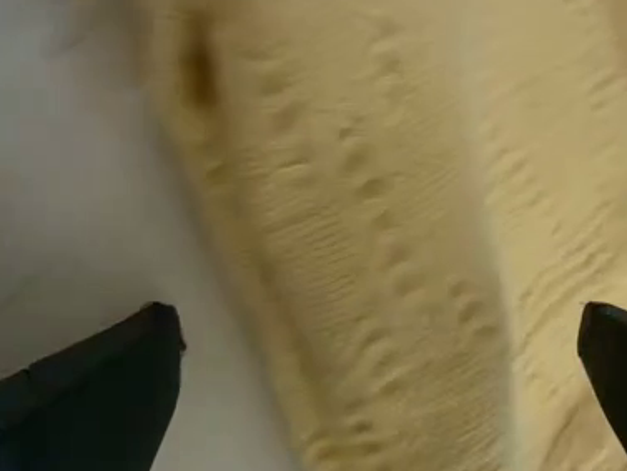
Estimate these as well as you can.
Input: Find the real distance, not the image one, between the spot at (x=331, y=440) and the spot at (x=180, y=458).
[A] 1.4 in
[B] 0.5 in
[C] 0.3 in
[D] 0.8 in
Output: [A] 1.4 in
Input: What's the distance from my viewpoint to the spot at (x=148, y=7)?
[A] 1.9 in
[B] 4.0 in
Output: [B] 4.0 in
Input: Verify: the spot at (x=0, y=395) has smaller depth from the camera than the spot at (x=180, y=458).
[A] No
[B] Yes
Output: [B] Yes
Input: I'm wondering how far the spot at (x=265, y=34) is from the spot at (x=489, y=130).
[A] 2.9 in
[B] 5.9 in
Output: [A] 2.9 in
